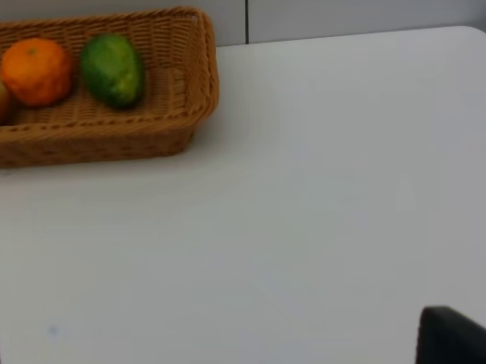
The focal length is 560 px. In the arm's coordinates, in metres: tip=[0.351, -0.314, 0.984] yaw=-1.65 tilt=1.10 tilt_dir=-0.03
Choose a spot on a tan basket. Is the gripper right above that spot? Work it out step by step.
Tan basket: at (70, 140)
Spot straight below the gripper: below the picture
Error right in the picture ≈ -0.130 m
Error up in the picture ≈ 0.305 m
Picture right, in the arm's axes = (cos(yaw), sin(yaw)) = (cos(-1.65), sin(-1.65)) = (-0.079, -0.997)
Picture up, in the arm's axes = (-sin(yaw), cos(yaw)) = (0.997, -0.079)
Move = error right · picture right + error up · picture up = -0.130 · (-0.079, -0.997) + 0.305 · (0.997, -0.079) = (0.314, 0.106) m
Goal = tip + move = (0.351, -0.314) + (0.314, 0.106) = (0.665, -0.208) m
Distance to move = √(0.314² + 0.106²) = 0.331 m
Lined up (within 0.02 m)? 0.331 ≥ 0.02, so no
